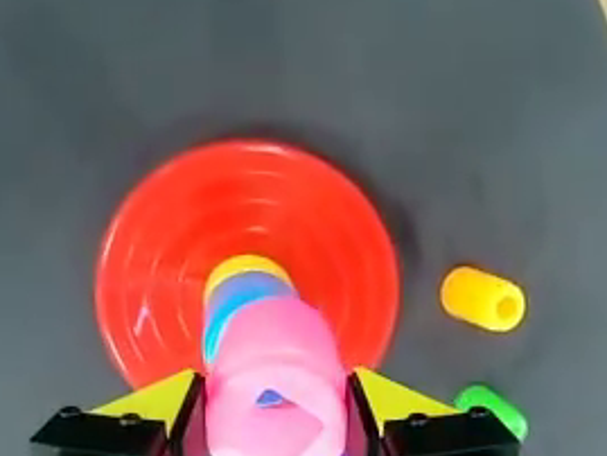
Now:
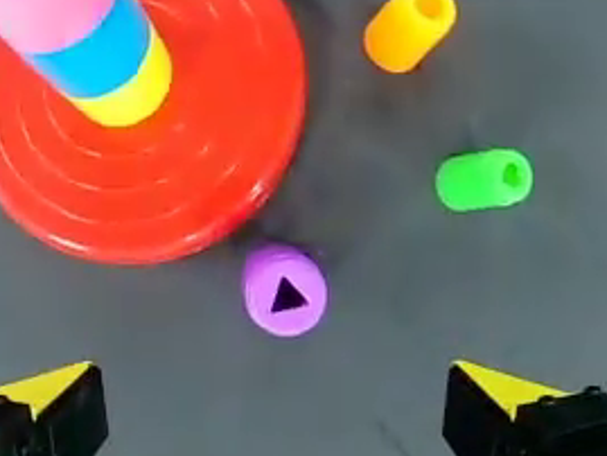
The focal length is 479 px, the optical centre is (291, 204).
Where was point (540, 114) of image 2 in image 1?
[551, 357]
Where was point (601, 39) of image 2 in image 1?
out of view
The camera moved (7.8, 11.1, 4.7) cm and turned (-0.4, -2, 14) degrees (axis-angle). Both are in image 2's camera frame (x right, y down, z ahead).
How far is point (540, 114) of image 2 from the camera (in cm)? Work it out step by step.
Same point in image 1: (551, 357)
Lens distortion: too large to triangulate
Depth ≈ 24.4 cm
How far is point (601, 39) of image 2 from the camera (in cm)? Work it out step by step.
Same point in image 1: out of view, so can't triangulate
Depth ≈ 25.1 cm
